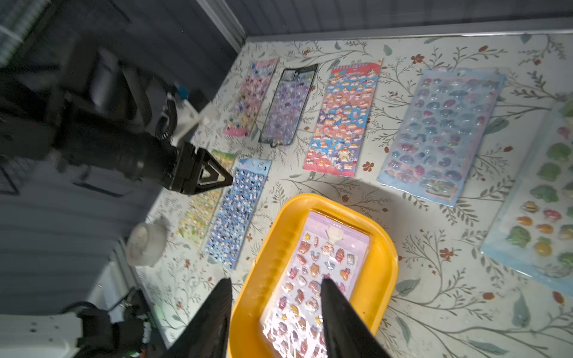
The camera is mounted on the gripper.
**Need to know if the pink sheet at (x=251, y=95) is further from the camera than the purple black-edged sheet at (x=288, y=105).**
yes

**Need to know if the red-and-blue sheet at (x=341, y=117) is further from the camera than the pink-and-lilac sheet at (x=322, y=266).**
yes

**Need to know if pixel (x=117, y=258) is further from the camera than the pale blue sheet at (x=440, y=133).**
yes

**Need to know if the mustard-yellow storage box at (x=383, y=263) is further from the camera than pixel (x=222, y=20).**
no

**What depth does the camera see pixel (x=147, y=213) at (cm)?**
66.9 centimetres

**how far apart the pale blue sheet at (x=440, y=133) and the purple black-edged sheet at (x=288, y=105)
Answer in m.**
0.284 metres

